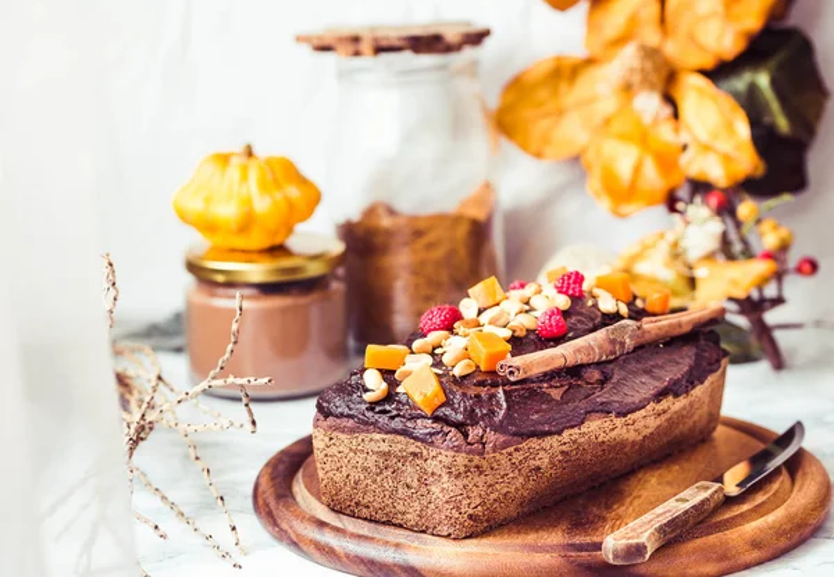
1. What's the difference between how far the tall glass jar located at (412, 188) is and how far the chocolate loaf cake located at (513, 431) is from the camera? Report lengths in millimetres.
290mm.
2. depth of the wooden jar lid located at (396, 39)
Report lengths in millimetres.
1062mm.
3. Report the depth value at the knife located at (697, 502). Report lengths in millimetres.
828mm.
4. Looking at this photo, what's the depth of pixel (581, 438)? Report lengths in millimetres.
860mm.
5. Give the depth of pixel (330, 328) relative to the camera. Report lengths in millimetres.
1064mm.
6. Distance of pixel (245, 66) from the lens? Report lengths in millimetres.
1204mm.
